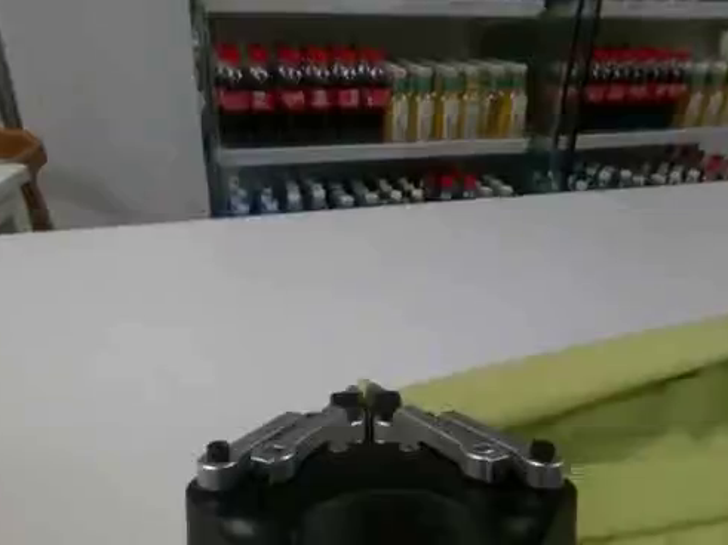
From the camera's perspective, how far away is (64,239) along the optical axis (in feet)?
1.657

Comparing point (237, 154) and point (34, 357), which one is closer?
point (34, 357)

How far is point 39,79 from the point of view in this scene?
151.7cm

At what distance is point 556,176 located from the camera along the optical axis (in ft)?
4.647

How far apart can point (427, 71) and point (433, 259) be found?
0.990 m

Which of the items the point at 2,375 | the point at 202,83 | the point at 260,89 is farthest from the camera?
the point at 260,89

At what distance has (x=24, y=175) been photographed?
792mm

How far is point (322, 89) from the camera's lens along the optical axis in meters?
1.243

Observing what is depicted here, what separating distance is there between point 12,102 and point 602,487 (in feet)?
6.240

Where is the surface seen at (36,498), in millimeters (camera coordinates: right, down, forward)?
(-154, 106, 217)

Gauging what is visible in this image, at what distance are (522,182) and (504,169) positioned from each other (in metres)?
0.103

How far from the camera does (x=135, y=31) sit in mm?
1531

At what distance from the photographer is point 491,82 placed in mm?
1378

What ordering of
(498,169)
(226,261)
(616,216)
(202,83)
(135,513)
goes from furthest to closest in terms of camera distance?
(498,169), (202,83), (616,216), (226,261), (135,513)

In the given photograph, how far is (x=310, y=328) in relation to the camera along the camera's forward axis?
0.362 metres

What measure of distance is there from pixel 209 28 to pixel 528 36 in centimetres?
90.9

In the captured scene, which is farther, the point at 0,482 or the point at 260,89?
the point at 260,89

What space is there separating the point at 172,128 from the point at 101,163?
0.927 feet

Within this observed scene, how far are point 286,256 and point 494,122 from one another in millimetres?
1130

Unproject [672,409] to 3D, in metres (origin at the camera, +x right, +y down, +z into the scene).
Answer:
(0.175, 0.078, 0.287)

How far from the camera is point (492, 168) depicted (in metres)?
1.645

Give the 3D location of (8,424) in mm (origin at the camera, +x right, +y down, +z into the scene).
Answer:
(-199, 85, 259)

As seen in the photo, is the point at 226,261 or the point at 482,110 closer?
the point at 226,261
